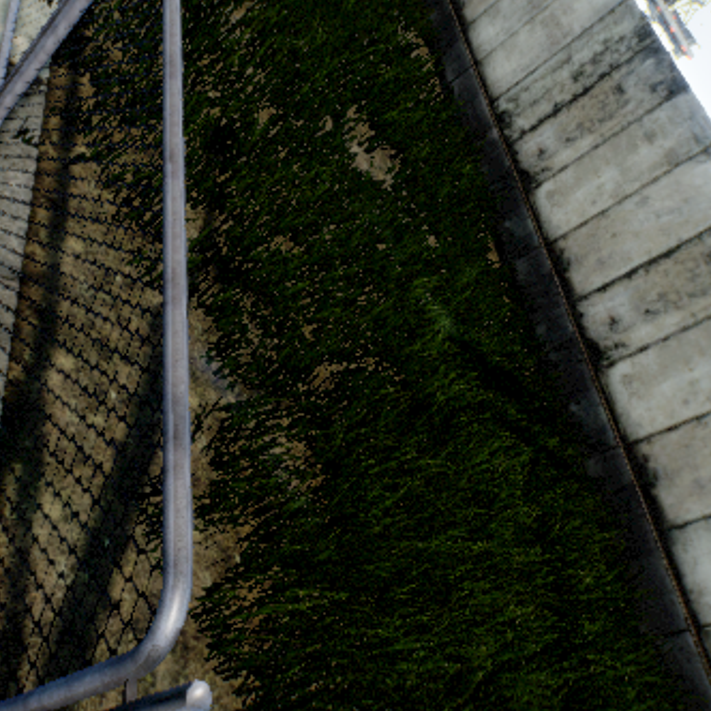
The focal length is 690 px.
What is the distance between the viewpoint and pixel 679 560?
877cm

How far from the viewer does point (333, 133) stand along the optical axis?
29.5ft

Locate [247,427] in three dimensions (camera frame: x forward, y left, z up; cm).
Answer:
(493, 78, -51)

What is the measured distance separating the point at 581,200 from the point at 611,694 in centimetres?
749

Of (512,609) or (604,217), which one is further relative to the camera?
(604,217)

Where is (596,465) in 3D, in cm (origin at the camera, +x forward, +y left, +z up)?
(981, -342, -155)

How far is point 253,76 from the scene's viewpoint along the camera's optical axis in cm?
760

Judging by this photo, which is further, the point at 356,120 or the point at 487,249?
the point at 487,249

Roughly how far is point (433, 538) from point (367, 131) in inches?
234

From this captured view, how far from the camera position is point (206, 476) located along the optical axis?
16.1 feet

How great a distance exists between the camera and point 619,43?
38.6 ft

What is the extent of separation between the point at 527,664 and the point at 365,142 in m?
6.76

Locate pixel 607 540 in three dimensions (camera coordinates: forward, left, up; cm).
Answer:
(848, -308, -226)

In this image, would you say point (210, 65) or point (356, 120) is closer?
point (210, 65)

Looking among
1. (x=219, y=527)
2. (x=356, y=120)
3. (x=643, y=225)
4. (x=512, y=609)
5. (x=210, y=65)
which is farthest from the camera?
(x=643, y=225)

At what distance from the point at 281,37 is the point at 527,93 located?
6043mm

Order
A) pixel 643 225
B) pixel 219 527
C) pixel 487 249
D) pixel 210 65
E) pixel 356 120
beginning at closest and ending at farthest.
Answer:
pixel 219 527
pixel 210 65
pixel 356 120
pixel 643 225
pixel 487 249

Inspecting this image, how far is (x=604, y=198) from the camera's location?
11.1m

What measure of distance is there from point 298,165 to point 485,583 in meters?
4.64

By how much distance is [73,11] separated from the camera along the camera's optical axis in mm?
3781

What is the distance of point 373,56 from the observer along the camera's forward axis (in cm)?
1156

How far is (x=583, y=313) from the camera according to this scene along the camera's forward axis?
35.1 feet

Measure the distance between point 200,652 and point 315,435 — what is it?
1.94 meters
